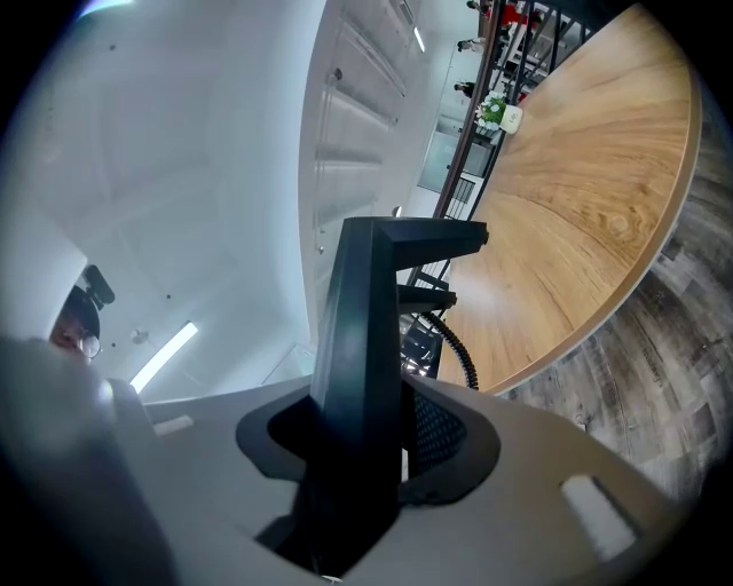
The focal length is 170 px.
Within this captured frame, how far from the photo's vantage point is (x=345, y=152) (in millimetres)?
3391

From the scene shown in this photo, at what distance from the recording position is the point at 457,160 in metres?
0.847

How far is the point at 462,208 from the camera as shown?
212.98 inches

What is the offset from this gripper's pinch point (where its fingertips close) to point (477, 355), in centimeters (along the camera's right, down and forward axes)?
(26.9, 10.0, 25.7)

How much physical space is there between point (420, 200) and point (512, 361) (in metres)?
6.886

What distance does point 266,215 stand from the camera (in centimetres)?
177.4

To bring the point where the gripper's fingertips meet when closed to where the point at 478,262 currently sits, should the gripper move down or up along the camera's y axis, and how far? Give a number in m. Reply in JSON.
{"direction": "up", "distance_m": 0.167}

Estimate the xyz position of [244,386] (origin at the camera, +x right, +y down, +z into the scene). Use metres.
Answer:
(-2.232, 1.704, 2.498)

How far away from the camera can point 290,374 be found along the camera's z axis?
3.137m

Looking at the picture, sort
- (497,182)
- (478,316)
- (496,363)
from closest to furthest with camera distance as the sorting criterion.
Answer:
1. (496,363)
2. (478,316)
3. (497,182)

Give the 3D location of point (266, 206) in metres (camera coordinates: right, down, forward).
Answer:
(-1.167, -0.978, 1.694)

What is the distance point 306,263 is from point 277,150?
4.200 feet

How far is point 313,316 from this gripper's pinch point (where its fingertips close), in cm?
283.8

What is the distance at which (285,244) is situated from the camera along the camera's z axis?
1920mm

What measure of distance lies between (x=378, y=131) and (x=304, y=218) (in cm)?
474.2

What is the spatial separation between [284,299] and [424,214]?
5.763 m

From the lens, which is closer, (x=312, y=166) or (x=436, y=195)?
(x=312, y=166)

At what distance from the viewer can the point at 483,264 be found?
539 mm

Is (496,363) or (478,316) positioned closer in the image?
(496,363)

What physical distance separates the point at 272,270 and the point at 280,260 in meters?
0.357

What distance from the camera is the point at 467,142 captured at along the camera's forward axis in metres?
0.746

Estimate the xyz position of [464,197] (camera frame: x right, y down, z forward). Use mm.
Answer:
(3365, -3319, 5172)

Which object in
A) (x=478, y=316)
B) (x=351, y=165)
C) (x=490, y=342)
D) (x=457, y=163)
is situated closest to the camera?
(x=490, y=342)

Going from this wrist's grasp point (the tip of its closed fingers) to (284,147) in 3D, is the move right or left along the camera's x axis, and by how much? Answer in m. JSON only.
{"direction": "left", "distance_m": 0.746}

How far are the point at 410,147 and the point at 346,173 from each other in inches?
110.14

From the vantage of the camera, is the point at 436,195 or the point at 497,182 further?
the point at 436,195

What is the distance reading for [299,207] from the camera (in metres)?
1.537
